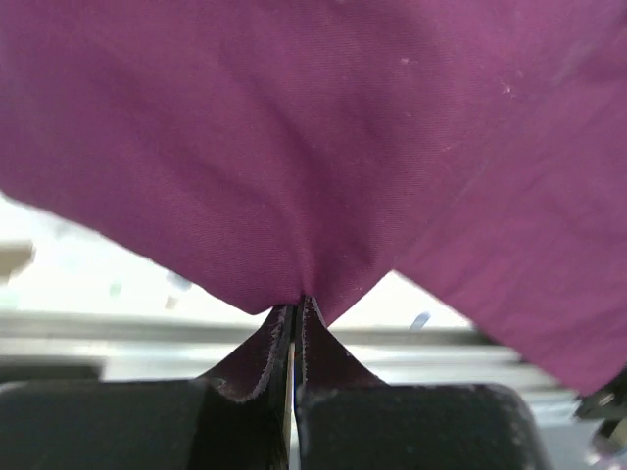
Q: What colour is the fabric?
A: Dark purple or maroon
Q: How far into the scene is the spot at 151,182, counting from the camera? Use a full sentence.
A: Looking through the camera, the spot at 151,182 is about 16.1 centimetres away.
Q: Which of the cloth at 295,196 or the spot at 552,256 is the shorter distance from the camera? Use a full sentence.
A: When the cloth at 295,196 and the spot at 552,256 are compared by distance to the camera, the closer is the cloth at 295,196.
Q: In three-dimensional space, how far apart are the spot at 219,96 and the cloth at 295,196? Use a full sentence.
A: Measured point to point, the spot at 219,96 and the cloth at 295,196 are 5.3 centimetres apart.
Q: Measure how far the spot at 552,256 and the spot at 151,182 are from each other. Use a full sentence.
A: The distance separating the spot at 552,256 and the spot at 151,182 is roughly 26.6 centimetres.
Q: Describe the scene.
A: A large piece of dark purple fabric fills the upper part of the view, with its lower edge pinched between the dark tips of a gripper. Behind it is a bright white surface with faint blurry marks, and pale horizontal bands run below. At the lower right, part of another dark object is just visible at the edge.
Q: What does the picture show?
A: A gripper holding the edge of a dark purple cloth in front of a bright, blurry background.
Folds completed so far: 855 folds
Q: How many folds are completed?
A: 855 folds
